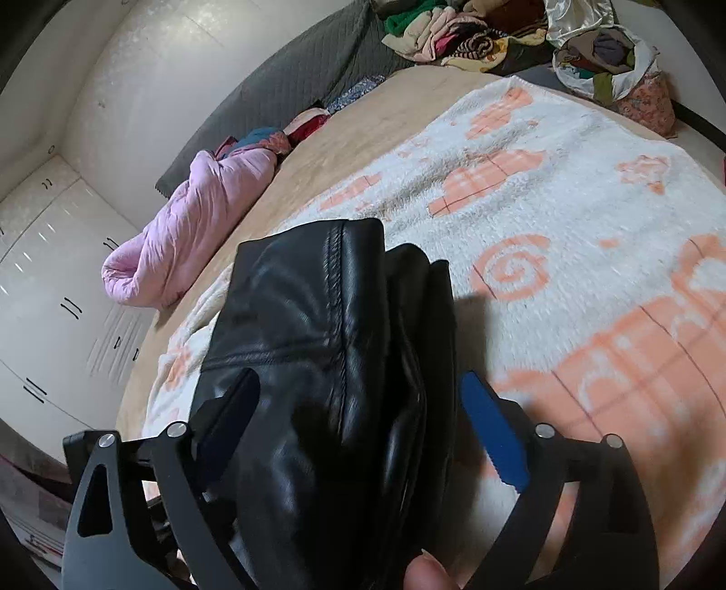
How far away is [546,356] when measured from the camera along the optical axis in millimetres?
138

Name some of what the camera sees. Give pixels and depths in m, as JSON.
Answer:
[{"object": "pink quilt", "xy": [181, 227], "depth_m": 0.843}, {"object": "jacket", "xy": [318, 362], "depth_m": 0.128}]

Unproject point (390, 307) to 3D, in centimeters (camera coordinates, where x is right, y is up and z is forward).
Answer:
(1.5, -0.4, 14.1)

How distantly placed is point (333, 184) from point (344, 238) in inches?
18.10

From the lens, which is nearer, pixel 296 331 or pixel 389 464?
pixel 389 464

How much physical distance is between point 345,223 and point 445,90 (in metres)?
0.662

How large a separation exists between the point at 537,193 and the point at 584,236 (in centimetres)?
6.9

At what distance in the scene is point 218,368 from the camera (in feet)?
0.567

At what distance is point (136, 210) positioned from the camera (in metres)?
2.036

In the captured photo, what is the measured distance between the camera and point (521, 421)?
0.243 ft

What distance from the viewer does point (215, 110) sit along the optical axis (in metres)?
1.500

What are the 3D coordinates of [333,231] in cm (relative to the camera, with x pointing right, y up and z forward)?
(-1.5, 3.7, 15.3)

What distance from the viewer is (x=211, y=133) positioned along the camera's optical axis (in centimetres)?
156.2

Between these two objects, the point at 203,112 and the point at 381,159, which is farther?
the point at 203,112

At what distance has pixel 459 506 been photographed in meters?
0.116

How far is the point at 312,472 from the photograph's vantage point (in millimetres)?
98

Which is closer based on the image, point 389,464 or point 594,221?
point 389,464

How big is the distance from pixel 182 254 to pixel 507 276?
1.071 meters
